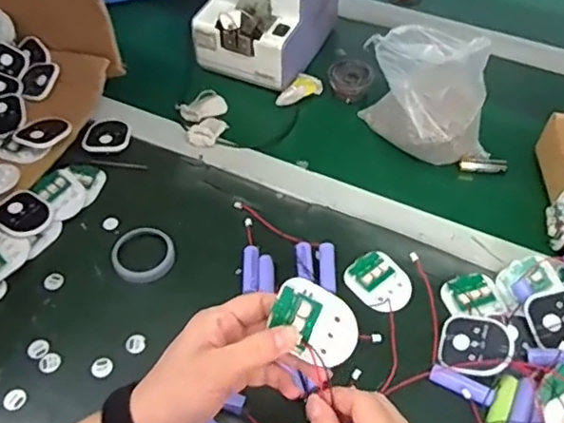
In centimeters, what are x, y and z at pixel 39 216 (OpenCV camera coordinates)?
(-24.0, 0.5, 57.9)

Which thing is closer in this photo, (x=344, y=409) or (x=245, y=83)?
(x=344, y=409)

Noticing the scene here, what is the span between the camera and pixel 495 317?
1.709 ft

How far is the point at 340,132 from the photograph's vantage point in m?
0.690

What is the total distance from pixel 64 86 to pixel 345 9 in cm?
38.6

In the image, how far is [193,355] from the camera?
0.372 m

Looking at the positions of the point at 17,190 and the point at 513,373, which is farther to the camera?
the point at 17,190

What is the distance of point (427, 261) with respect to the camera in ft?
1.846

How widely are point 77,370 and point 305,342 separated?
0.725 feet

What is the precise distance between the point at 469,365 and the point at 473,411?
1.40 inches

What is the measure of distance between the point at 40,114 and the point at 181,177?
18.9 cm

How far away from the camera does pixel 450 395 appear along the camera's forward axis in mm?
480

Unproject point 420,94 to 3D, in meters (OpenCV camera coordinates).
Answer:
(0.134, -0.114, 0.575)

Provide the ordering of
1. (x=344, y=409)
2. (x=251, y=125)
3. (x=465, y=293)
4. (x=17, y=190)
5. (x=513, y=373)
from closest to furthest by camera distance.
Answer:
(x=344, y=409), (x=513, y=373), (x=465, y=293), (x=17, y=190), (x=251, y=125)

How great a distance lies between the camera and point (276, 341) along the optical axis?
376 millimetres

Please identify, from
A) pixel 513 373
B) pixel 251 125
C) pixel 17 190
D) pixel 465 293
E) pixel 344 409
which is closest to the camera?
pixel 344 409

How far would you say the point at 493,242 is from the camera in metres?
0.576

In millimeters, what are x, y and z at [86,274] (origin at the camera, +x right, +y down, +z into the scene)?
(-184, 59, 553)

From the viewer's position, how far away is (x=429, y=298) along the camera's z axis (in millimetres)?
534

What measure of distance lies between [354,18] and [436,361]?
496 mm

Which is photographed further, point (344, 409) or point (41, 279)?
point (41, 279)

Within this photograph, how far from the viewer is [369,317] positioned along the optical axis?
510 millimetres

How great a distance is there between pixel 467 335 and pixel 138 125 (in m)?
0.408
